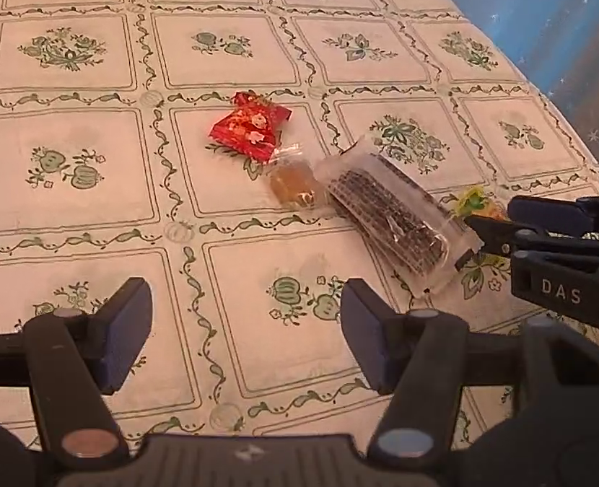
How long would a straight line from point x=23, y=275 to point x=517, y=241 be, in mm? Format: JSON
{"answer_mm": 224}
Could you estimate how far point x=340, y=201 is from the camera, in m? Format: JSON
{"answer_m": 0.282}
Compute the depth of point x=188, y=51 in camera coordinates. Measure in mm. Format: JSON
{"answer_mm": 311}
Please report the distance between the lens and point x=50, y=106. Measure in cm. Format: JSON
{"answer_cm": 26.0}
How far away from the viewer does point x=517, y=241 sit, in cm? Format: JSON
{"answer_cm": 24.2}
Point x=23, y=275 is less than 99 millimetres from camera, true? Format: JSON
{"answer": false}
